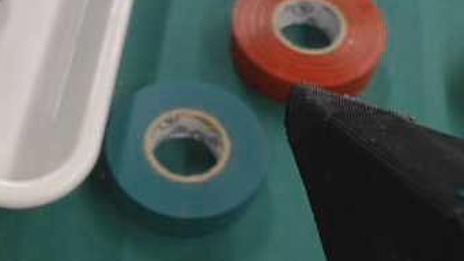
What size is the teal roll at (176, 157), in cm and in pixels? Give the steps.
Real span: about 6.8 cm
Edges: (106, 157), (267, 157)
Span in pixels = 267 - 106 = 161 px
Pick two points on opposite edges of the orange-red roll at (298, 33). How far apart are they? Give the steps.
Real span: about 7.4 cm
Edges: (232, 40), (384, 25)
Span in pixels = sqrt((384 - 232)^2 + (40 - 25)^2) = 153 px
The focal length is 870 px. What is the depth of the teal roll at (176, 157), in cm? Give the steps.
Depth = focal length * real span / span in pixels = 870 * 6.8 / 161 = 36.7 cm
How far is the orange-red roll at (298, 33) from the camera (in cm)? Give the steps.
Depth = focal length * real span / span in pixels = 870 * 7.4 / 153 = 42.1 cm
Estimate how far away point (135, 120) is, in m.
0.378
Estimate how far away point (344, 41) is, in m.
0.409
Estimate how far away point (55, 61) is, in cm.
41.9
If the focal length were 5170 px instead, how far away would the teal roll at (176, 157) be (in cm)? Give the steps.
Depth = focal length * real span / span in pixels = 5170 * 6.8 / 161 = 218.4 cm
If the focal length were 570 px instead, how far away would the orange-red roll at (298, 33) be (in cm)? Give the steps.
Depth = focal length * real span / span in pixels = 570 * 7.4 / 153 = 27.6 cm
